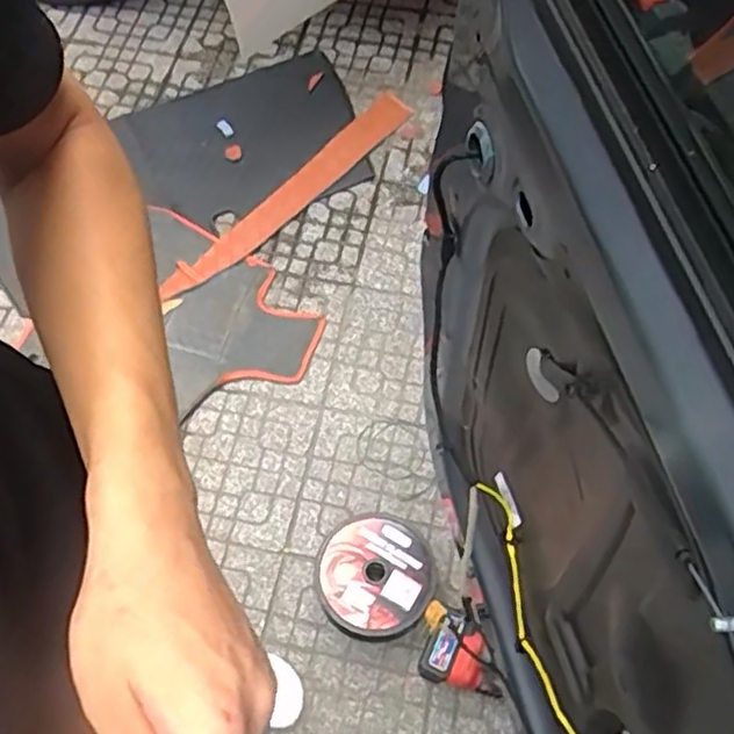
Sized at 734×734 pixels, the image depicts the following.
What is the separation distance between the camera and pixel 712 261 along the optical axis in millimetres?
378

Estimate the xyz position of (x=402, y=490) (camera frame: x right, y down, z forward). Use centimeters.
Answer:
(7.0, 24.4, 149.3)

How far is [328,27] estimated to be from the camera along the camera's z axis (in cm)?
212.0

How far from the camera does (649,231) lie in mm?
408

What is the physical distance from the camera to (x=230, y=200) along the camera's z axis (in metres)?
1.841

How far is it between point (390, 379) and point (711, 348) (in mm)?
1232

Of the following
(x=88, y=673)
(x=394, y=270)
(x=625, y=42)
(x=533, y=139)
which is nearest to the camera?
(x=88, y=673)

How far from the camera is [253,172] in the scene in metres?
1.883

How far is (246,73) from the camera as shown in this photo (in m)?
2.042

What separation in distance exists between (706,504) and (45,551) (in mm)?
331

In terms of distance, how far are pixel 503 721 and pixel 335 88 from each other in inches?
62.17

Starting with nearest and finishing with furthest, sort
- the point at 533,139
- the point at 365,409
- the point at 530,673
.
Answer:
the point at 533,139 → the point at 530,673 → the point at 365,409

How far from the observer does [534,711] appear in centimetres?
78.1

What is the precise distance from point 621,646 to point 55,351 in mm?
501

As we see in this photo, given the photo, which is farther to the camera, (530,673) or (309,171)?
(309,171)

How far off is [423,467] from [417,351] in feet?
0.895

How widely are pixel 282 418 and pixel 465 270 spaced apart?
0.895 meters

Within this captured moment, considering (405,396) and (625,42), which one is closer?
(625,42)

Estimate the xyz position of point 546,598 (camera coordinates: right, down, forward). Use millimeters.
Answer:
(187, 241, 787)

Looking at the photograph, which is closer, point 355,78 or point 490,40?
point 490,40

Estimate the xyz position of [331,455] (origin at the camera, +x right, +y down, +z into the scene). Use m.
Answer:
(-0.072, 0.179, 1.527)

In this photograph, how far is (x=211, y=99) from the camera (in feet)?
6.480

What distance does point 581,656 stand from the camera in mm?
721
